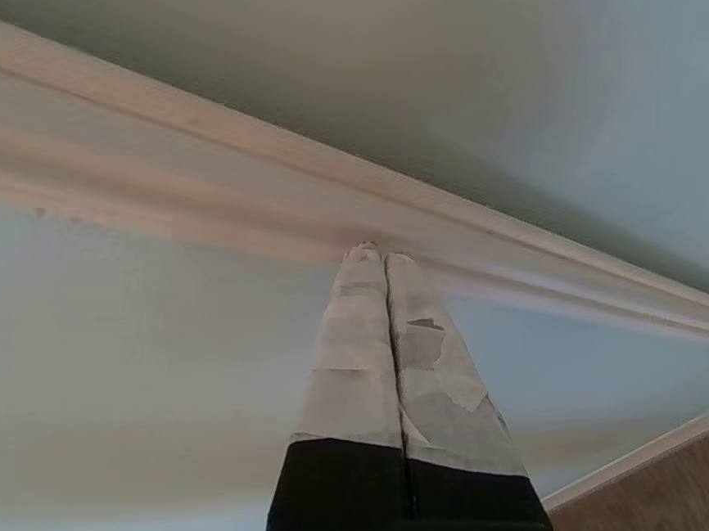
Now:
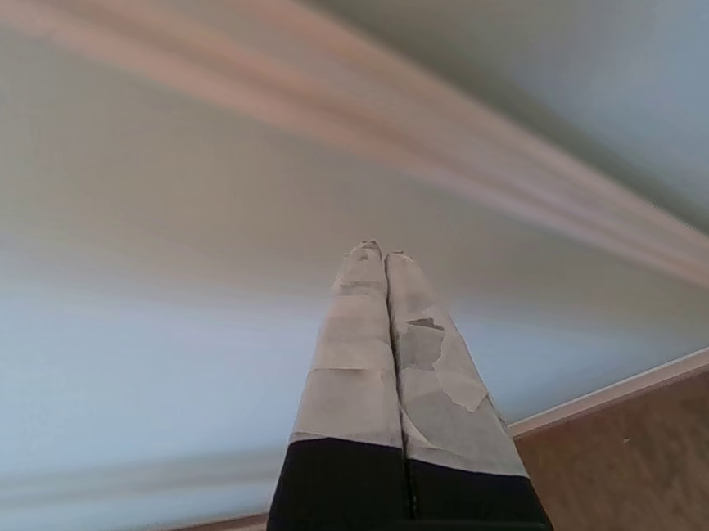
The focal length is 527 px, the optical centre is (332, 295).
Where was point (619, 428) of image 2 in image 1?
out of view
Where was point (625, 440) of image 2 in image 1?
out of view
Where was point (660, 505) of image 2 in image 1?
out of view
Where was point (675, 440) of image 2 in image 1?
out of view
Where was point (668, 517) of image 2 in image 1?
out of view
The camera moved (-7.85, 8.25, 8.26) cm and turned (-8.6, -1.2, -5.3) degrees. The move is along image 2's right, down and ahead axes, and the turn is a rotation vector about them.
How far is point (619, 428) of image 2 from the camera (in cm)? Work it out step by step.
Match in image 1: out of view, so can't triangulate
Estimated depth ≈ 72.7 cm
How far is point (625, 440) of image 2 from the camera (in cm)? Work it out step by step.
Match in image 1: out of view, so can't triangulate
Estimated depth ≈ 71.9 cm
